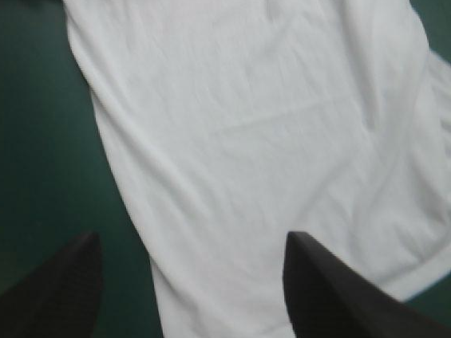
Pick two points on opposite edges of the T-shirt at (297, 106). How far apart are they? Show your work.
Actual span ≈ 33.8 cm
Endpoints: (117, 182), (432, 51)
Span in pixels = √((432 - 117)² + (182 - 51)²) = 341 px
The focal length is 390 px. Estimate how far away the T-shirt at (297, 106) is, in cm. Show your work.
Distance from the camera = focal length · actual span / span in pixels = 390 · 33.8 / 341 = 38.7 cm
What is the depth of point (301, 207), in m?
0.357
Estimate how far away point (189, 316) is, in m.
0.329
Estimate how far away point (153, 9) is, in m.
0.382
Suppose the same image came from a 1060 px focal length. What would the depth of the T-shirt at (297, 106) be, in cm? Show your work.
Distance from the camera = focal length · actual span / span in pixels = 1060 · 33.8 / 341 = 105.1 cm
